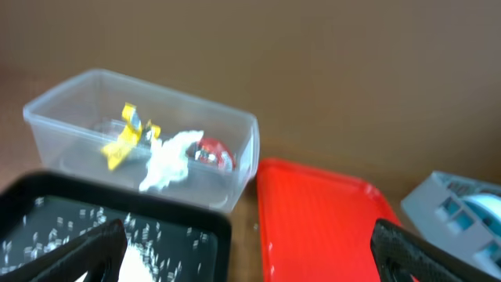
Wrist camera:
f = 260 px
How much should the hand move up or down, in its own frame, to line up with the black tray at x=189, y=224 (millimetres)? Down by 192 millimeters
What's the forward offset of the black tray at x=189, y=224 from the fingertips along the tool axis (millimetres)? Roughly 201 millimeters
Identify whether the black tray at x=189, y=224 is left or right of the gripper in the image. Left
